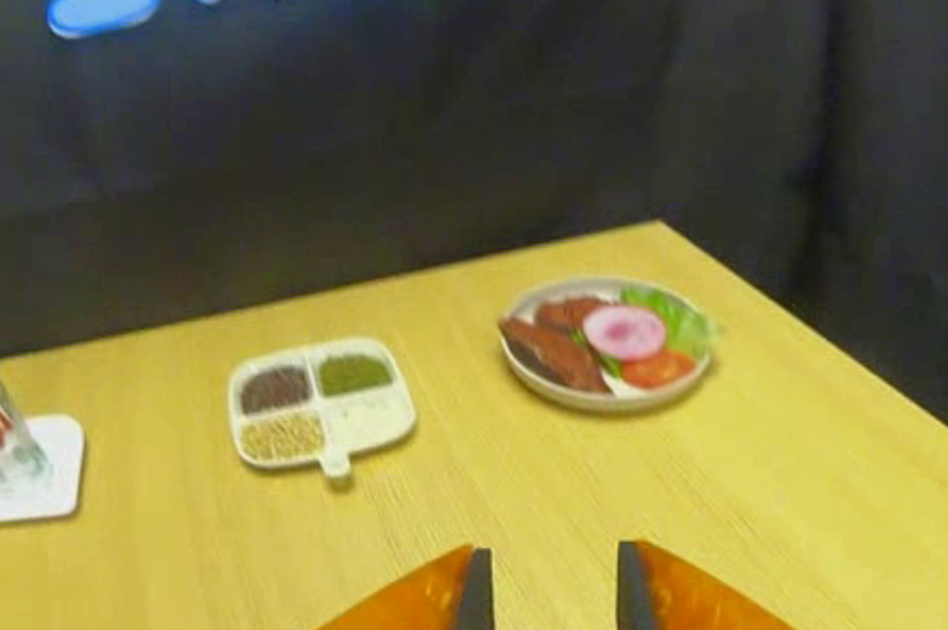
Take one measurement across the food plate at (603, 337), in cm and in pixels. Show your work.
Real size: about 20.4 cm
Edges: (502, 345), (713, 345)
Apparent size = 713 - 502 = 211 px
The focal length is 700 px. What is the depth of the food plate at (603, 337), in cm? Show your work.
Depth = focal length * real size / apparent size = 700 * 20.4 / 211 = 67.7 cm
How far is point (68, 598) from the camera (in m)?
0.320
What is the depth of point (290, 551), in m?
0.420
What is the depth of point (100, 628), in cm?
30.9
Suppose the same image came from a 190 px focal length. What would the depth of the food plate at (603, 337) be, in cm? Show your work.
Depth = focal length * real size / apparent size = 190 * 20.4 / 211 = 18.4 cm
